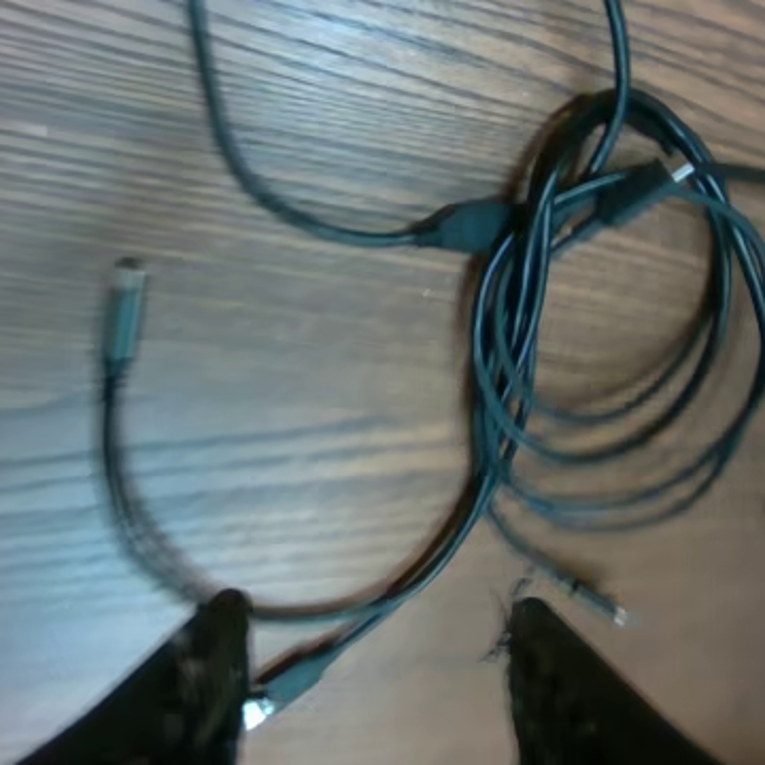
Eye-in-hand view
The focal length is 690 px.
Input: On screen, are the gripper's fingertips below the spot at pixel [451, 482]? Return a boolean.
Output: true
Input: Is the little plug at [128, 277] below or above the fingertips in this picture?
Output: above
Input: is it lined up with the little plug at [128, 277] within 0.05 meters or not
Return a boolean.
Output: false
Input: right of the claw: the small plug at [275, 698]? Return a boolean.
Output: false
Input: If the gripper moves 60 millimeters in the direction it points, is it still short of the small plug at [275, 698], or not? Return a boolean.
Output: true
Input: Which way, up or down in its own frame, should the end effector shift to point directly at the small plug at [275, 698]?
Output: down
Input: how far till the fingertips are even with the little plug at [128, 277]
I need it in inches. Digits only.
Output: 5.4
